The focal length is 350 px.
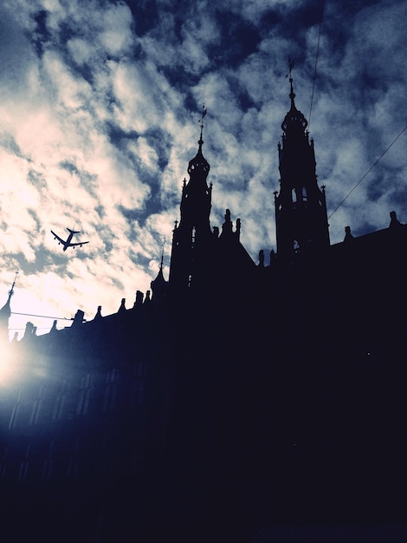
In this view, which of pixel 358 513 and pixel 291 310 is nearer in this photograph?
pixel 358 513

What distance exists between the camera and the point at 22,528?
68.2ft

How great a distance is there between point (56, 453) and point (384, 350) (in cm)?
1948

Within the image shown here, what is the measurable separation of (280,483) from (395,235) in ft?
37.8

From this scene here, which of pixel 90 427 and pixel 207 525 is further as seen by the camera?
pixel 90 427

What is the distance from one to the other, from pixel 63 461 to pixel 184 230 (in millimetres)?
19715

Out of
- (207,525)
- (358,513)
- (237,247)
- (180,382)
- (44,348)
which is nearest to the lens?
(358,513)

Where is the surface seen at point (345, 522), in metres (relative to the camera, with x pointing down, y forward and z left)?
(8.76, 12.35, -4.95)

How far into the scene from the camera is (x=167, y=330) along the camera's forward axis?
66.7ft

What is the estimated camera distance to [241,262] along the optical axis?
22.0 meters

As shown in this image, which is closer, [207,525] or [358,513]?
[358,513]

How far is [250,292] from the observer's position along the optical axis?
18516 mm

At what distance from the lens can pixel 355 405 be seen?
1374cm

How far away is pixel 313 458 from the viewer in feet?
44.5

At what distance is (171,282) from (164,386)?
9.45 meters

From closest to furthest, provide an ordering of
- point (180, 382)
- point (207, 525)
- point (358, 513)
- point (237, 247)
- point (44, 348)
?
point (358, 513) → point (207, 525) → point (180, 382) → point (237, 247) → point (44, 348)

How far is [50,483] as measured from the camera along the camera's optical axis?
822 inches

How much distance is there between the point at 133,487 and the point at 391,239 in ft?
55.2

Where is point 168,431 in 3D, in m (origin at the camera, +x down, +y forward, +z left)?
(7.80, 17.25, 1.71)

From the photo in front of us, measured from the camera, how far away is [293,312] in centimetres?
1670

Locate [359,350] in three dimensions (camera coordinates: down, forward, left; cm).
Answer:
(324, 1459, -645)

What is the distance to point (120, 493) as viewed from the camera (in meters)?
17.5

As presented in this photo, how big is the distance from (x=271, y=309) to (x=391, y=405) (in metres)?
6.30
